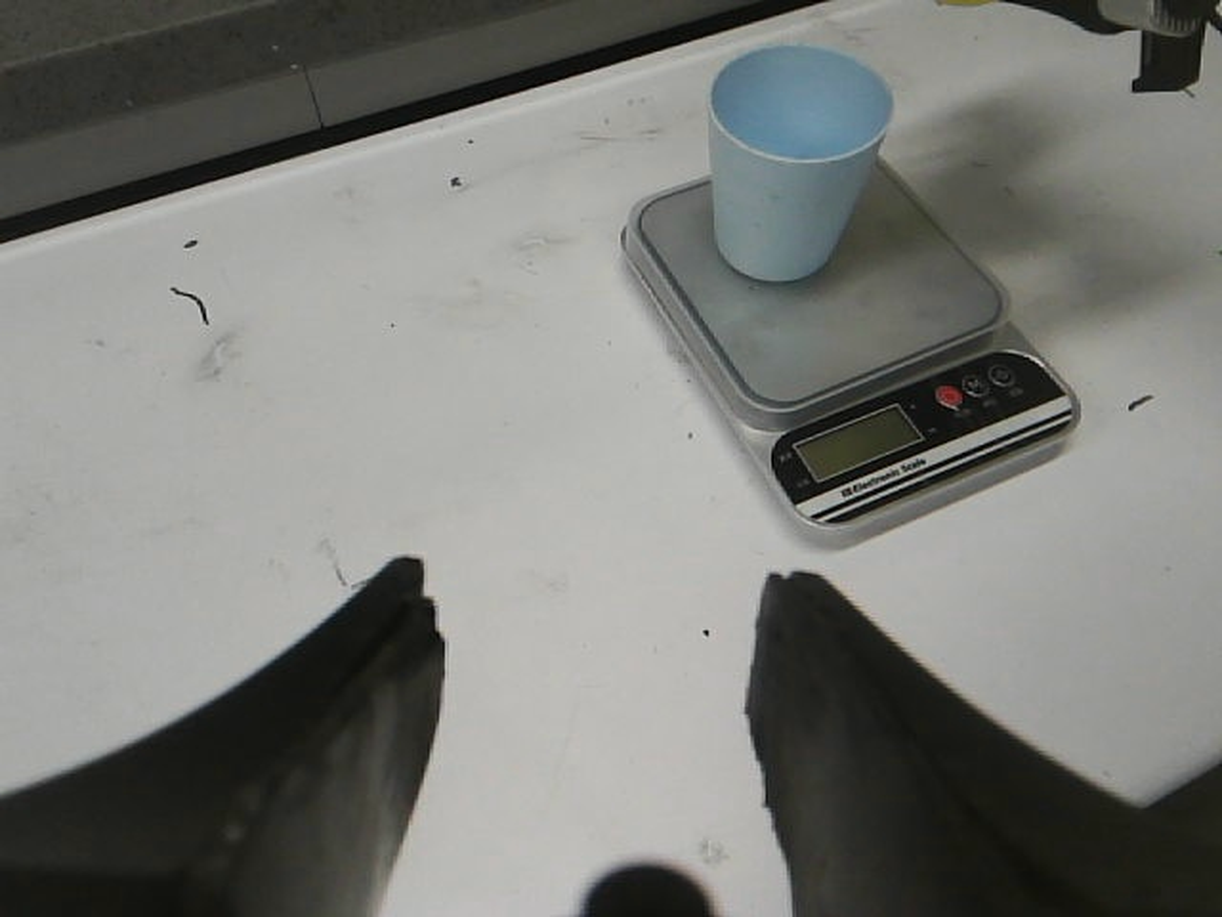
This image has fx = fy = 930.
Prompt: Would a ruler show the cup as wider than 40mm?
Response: Yep

